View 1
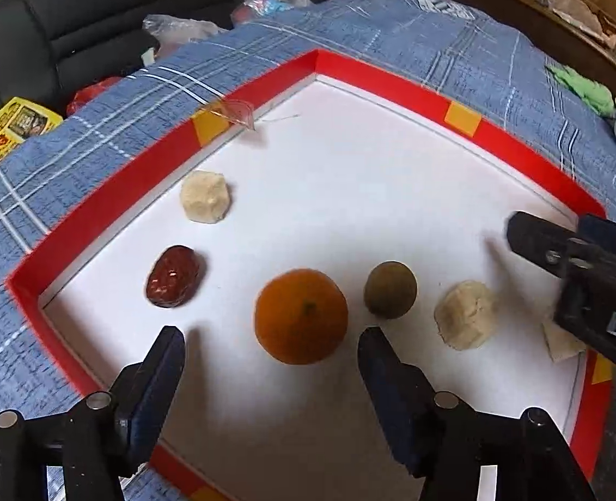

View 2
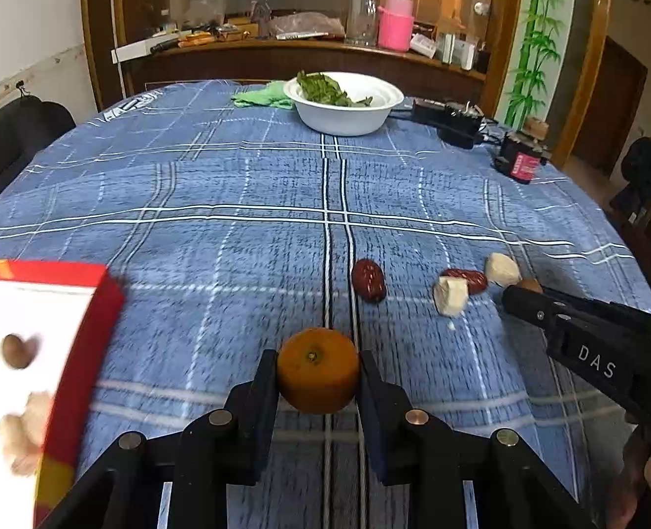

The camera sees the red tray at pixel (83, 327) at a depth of 11.5 centimeters.
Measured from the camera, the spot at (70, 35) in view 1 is 59.6 centimeters away.
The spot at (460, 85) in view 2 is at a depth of 58.1 centimeters.
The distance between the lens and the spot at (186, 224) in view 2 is 21.0 centimeters.
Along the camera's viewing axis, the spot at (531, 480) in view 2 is 4.6 centimeters out.
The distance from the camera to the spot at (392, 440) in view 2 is 6.9 centimeters.
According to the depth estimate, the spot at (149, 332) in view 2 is 14.6 centimeters from the camera.
